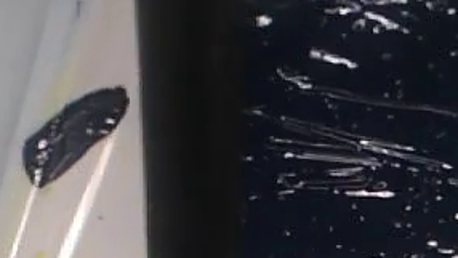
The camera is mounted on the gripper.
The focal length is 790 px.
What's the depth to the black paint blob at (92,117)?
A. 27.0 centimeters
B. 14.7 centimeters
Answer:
B.
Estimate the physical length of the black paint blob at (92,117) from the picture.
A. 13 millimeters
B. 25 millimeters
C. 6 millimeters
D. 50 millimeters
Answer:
B.
